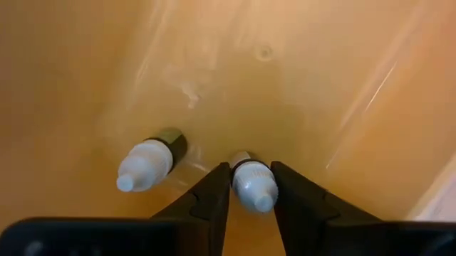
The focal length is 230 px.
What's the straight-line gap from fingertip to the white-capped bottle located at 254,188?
0.026 m
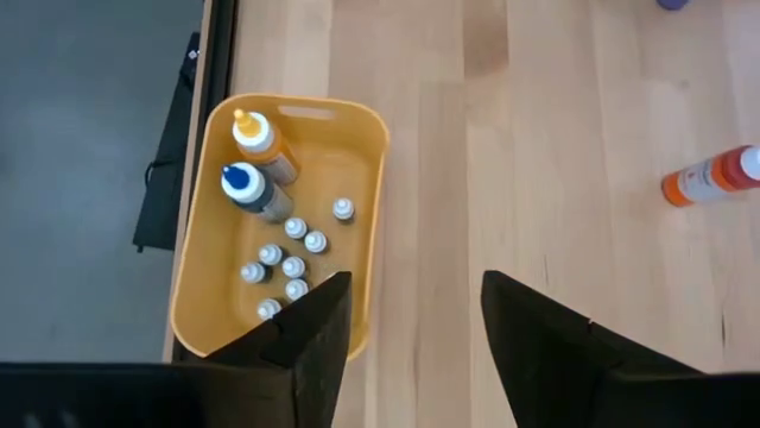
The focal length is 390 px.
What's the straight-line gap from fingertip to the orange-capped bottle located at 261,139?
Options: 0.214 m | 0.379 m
0.214 m
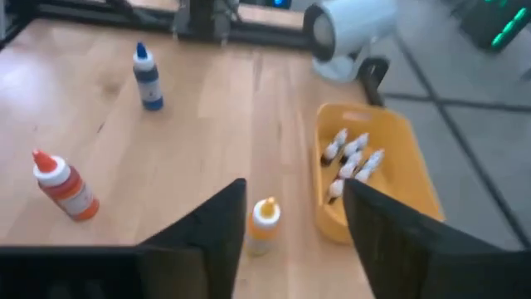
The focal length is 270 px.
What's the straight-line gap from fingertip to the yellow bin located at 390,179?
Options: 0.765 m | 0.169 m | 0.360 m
0.360 m
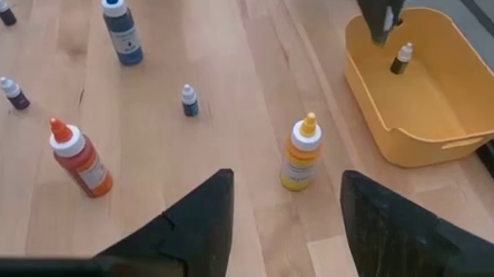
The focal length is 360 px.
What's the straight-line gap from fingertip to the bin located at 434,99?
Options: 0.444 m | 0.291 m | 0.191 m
0.444 m
